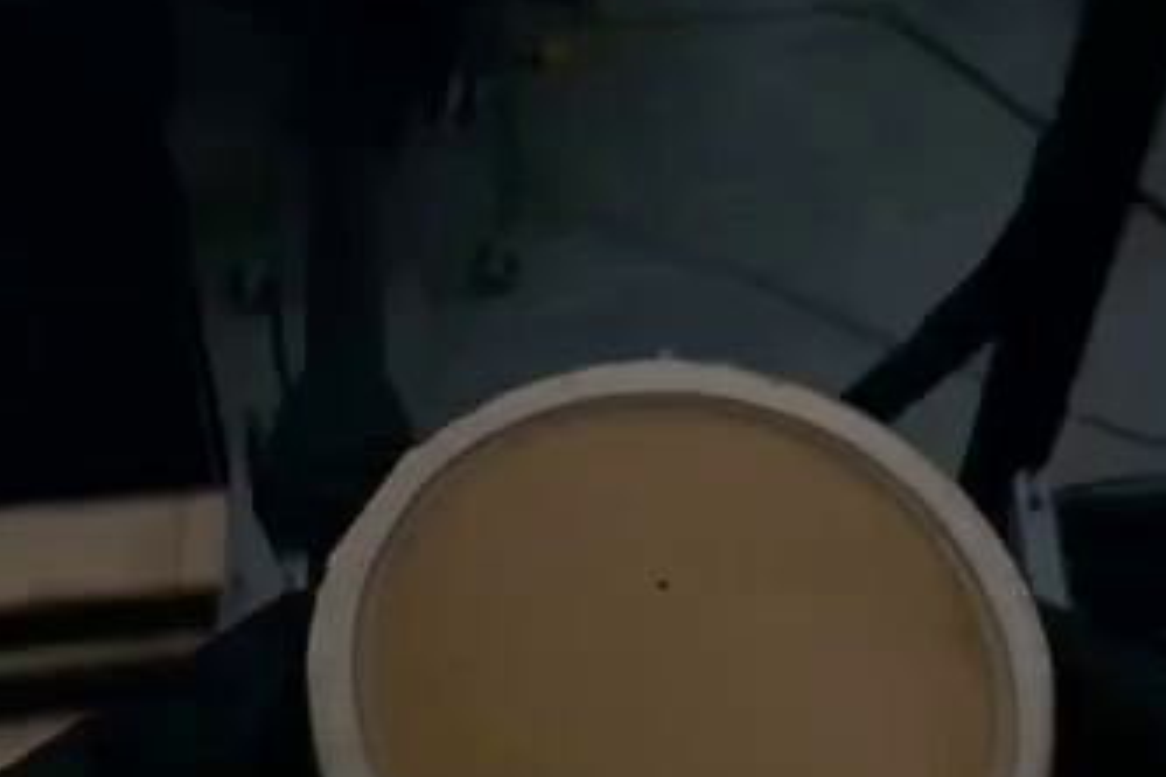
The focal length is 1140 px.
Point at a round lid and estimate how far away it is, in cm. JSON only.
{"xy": [677, 684], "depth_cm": 9.1}
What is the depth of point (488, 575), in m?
0.10
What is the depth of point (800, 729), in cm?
8.8
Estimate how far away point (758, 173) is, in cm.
325.4
